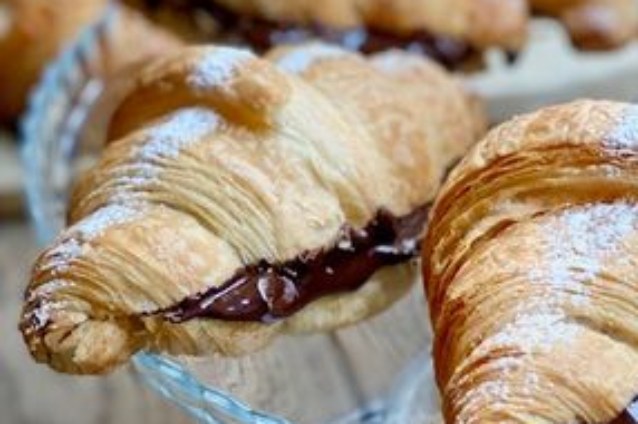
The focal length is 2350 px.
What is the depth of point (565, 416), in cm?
50.9
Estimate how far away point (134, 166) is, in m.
0.587
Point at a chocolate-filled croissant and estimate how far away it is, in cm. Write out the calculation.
Position in the image: (248, 206)
Endpoints: (21, 326), (462, 90)
Size in the image = sqrt((462 - 21)^2 + (326 - 90)^2) = 500 px
Actual size ≈ 12.5 cm
Distance = focal length * actual size / size in the image = 2350 * 12.5 / 500 = 58.8 cm
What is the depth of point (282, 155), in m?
0.589
